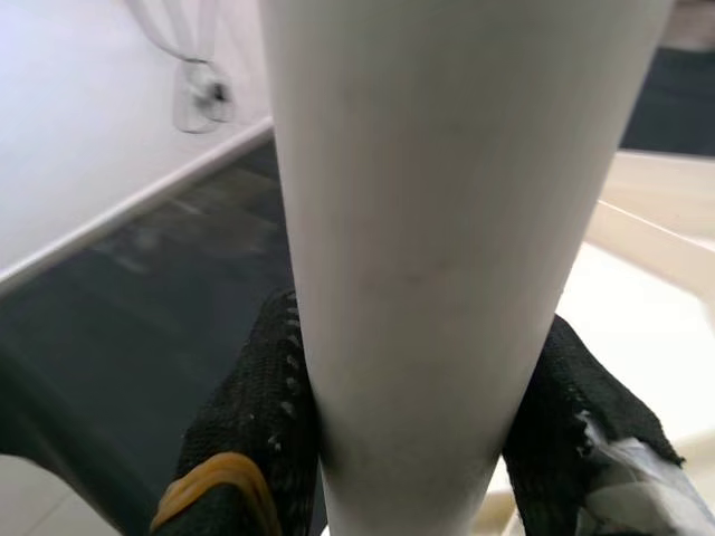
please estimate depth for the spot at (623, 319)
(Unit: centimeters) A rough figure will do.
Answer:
27
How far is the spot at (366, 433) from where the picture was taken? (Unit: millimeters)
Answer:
63
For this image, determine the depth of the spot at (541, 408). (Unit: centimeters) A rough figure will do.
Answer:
6
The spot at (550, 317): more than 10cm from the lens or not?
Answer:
no
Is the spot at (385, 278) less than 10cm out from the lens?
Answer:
yes
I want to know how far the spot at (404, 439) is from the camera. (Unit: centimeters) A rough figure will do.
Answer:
6
